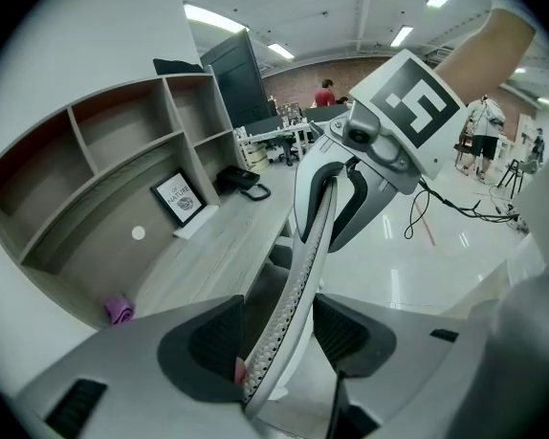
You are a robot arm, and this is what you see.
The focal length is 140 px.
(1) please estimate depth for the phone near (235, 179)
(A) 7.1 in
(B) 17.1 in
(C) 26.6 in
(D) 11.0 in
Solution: (C)
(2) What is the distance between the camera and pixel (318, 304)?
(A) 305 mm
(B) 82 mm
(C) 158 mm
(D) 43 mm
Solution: (B)
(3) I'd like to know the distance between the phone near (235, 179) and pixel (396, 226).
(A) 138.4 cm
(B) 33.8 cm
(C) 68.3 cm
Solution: (A)
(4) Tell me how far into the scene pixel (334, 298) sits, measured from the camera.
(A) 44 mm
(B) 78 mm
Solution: (B)
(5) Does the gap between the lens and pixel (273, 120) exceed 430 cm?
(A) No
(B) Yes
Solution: (A)
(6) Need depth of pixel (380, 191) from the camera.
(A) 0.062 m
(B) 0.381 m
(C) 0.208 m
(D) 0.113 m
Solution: (D)
